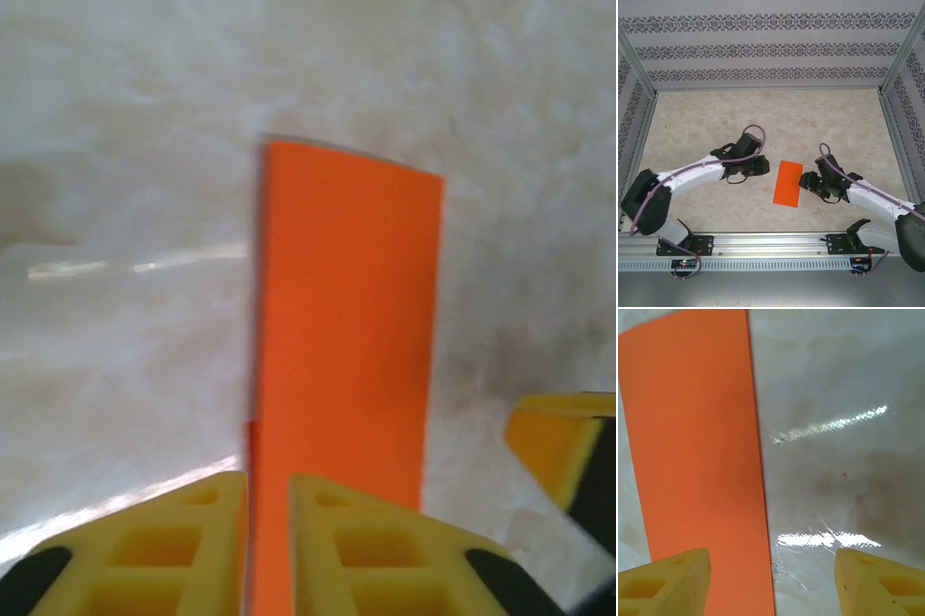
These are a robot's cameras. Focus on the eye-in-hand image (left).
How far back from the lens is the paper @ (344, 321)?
It's about 21 centimetres away.
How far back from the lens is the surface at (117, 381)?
It's about 16 centimetres away.
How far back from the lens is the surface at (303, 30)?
It's about 19 centimetres away.
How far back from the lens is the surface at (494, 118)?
It's about 26 centimetres away.
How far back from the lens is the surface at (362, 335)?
It's about 22 centimetres away.
